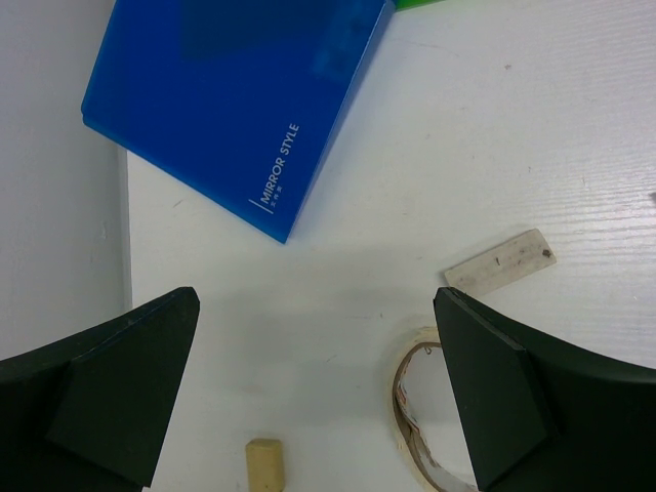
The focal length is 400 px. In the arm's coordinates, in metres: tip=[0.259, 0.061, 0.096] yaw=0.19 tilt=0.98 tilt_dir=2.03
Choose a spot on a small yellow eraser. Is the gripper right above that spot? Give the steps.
Small yellow eraser: at (264, 463)
Spot straight below the gripper: (382, 284)
Gap right in the picture ≈ -0.078 m
Gap up in the picture ≈ -0.117 m
Picture right, in the arm's axes = (cos(yaw), sin(yaw)) = (cos(0.19), sin(0.19)) = (0.982, 0.189)
Picture up, in the arm's axes = (-sin(yaw), cos(yaw)) = (-0.189, 0.982)
Move = gap right × picture right + gap up × picture up = -0.078 × (0.982, 0.189) + (-0.117) × (-0.189, 0.982) = (-0.054, -0.130) m
Goal = tip + move = (0.259, 0.061) + (-0.054, -0.130) = (0.205, -0.069) m
Distance to move = √((-0.054)² + (-0.130)²) = 0.141 m
Lined up (within 0.02 m)? 0.141 ≥ 0.02, so no
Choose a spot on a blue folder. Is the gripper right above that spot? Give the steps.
Blue folder: at (229, 94)
Spot straight below the gripper: (382, 284)
Gap right in the picture ≈ -0.104 m
Gap up in the picture ≈ 0.129 m
Picture right, in the arm's axes = (cos(yaw), sin(yaw)) = (cos(0.19), sin(0.19)) = (0.982, 0.189)
Picture up, in the arm's axes = (-sin(yaw), cos(yaw)) = (-0.189, 0.982)
Move = gap right × picture right + gap up × picture up = -0.104 × (0.982, 0.189) + 0.129 × (-0.189, 0.982) = (-0.127, 0.107) m
Goal = tip + move = (0.259, 0.061) + (-0.127, 0.107) = (0.132, 0.168) m
Distance to move = √((-0.127)² + 0.107²) = 0.166 m
Lined up (within 0.02 m)? 0.166 ≥ 0.02, so no
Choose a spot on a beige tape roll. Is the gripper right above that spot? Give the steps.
Beige tape roll: at (428, 474)
Spot straight below the gripper: (382, 284)
Gap right in the picture ≈ 0.026 m
Gap up in the picture ≈ -0.111 m
Picture right, in the arm's axes = (cos(yaw), sin(yaw)) = (cos(0.19), sin(0.19)) = (0.982, 0.189)
Picture up, in the arm's axes = (-sin(yaw), cos(yaw)) = (-0.189, 0.982)
Move = gap right × picture right + gap up × picture up = 0.026 × (0.982, 0.189) + (-0.111) × (-0.189, 0.982) = (0.047, -0.104) m
Goal = tip + move = (0.259, 0.061) + (0.047, -0.104) = (0.306, -0.043) m
Distance to move = √(0.047² + (-0.104)²) = 0.114 m
Lined up (within 0.02 m)? 0.114 ≥ 0.02, so no
